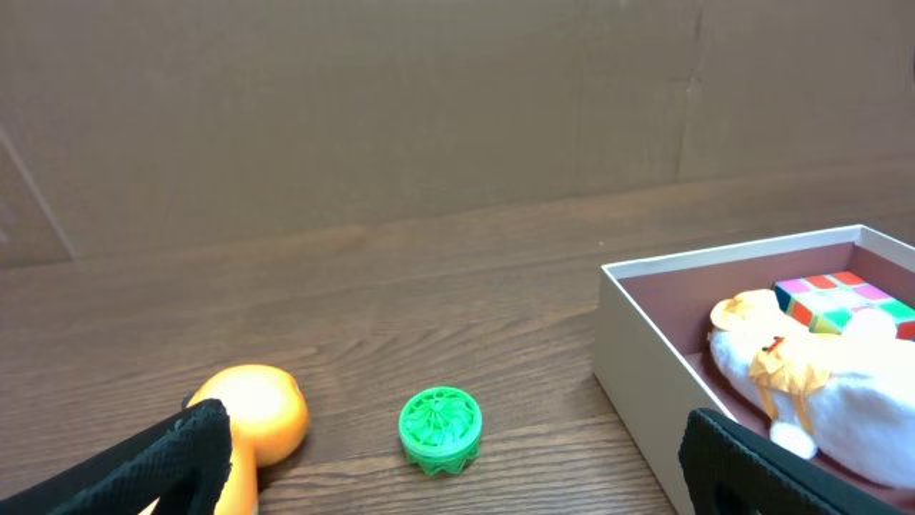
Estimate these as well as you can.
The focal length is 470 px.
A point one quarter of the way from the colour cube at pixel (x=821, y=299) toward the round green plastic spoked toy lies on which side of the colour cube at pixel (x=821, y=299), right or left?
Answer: left
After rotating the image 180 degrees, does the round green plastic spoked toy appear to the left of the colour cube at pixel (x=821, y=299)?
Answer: no
